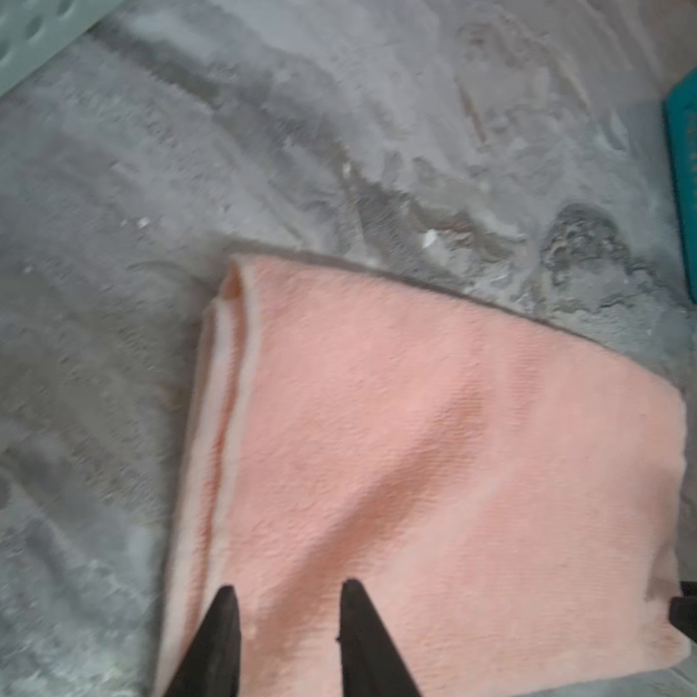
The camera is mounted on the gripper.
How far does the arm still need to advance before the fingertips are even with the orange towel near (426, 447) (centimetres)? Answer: 10.1
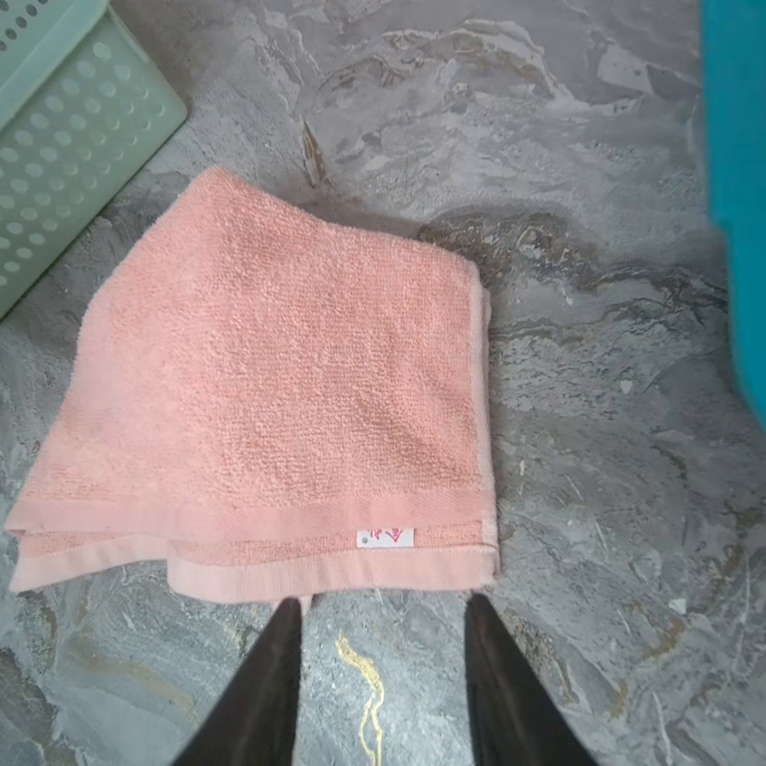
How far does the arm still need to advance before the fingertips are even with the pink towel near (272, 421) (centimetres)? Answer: 10.9
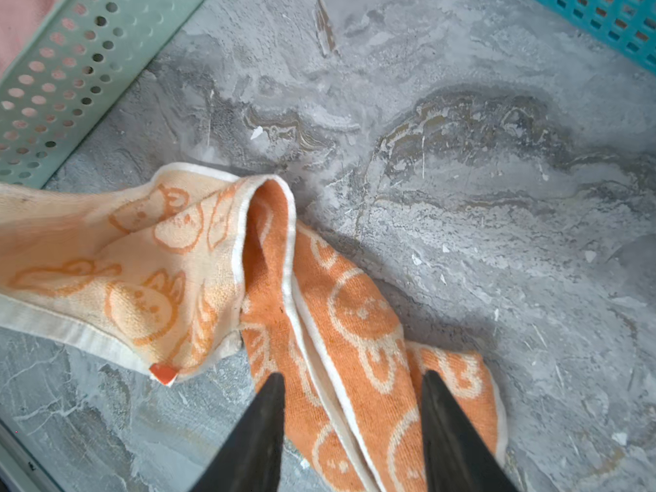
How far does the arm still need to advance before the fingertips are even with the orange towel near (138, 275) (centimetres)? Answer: 12.2
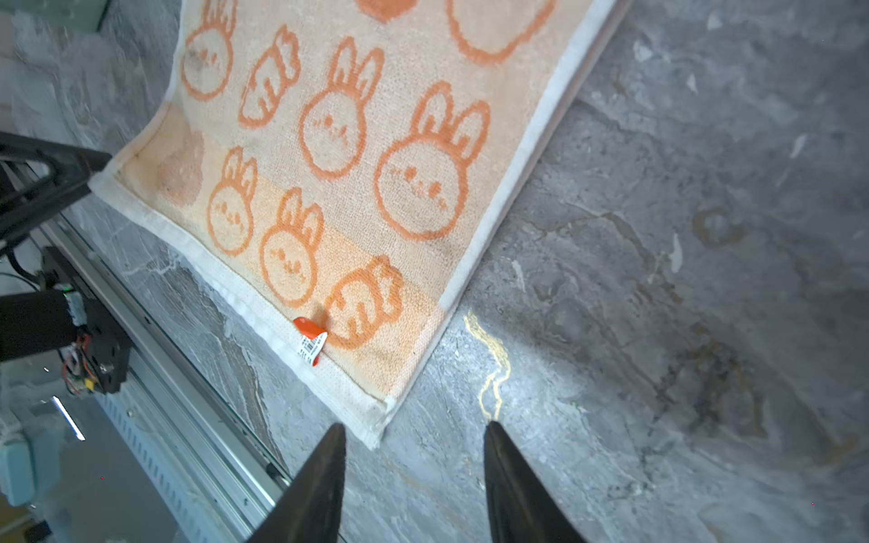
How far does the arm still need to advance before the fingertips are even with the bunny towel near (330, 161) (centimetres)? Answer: 10.9
